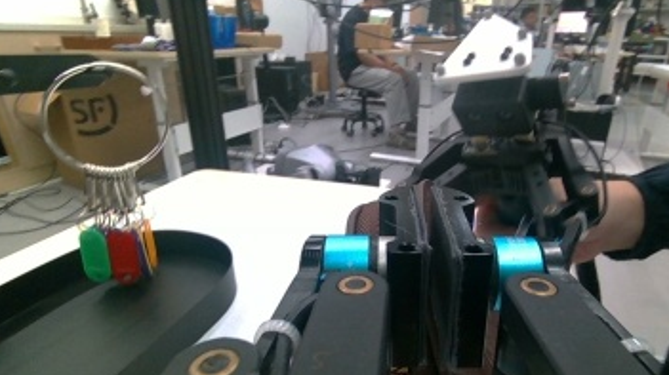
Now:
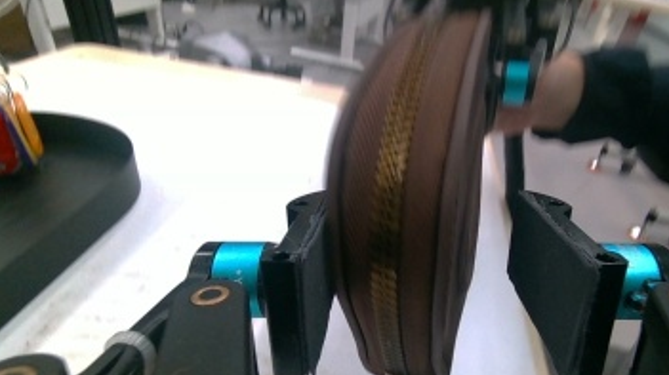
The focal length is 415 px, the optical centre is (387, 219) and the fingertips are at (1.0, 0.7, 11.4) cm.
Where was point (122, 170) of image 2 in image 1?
[224, 276]
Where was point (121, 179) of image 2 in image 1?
[222, 284]
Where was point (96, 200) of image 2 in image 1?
[202, 303]
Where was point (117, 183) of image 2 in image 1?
[219, 288]
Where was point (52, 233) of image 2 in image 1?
[162, 334]
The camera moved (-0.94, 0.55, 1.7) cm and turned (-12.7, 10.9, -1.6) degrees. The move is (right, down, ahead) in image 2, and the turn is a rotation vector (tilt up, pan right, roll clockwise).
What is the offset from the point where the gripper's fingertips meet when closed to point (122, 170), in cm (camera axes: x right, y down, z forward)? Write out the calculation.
Match in image 1: (224, 276)
Lens distortion: small
Corrected for the turn = (224, 276) rotated by (12.7, -10.9, 1.6) degrees = (125, 178)
Shift in y = 178 - 170 = 8 px, too small to triangulate
Estimated depth ≈ 27.6 cm
Right of the camera = (x - centre x) × depth / focal length = (122 - 387) × 27.6 / 415 = -17.6 cm
Down from the camera = (y - centre y) × depth / focal length = (170 - 219) × 27.6 / 415 = -3.3 cm
Offset = (right, down, depth) - fingertips = (-17.6, -3.3, 27.6) - (1.0, 0.7, 11.4) = (-18.6, -4.0, 16.2) cm
Between the fingers? no
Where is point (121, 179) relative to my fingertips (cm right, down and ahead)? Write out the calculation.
Match in image 1: (222, 284)
Lens distortion: small
Corrected for the turn = (222, 284) rotated by (12.7, -10.9, 1.6) degrees = (123, 187)
Shift in y = 187 - 179 = 8 px, too small to triangulate
Estimated depth ≈ 27.5 cm
Right of the camera ≈ -17.8 cm
Down from the camera ≈ -2.6 cm
Offset = (right, down, depth) - fingertips = (-17.8, -2.6, 27.5) - (1.0, 0.7, 11.4) = (-18.8, -3.3, 16.1) cm
Between the fingers? no
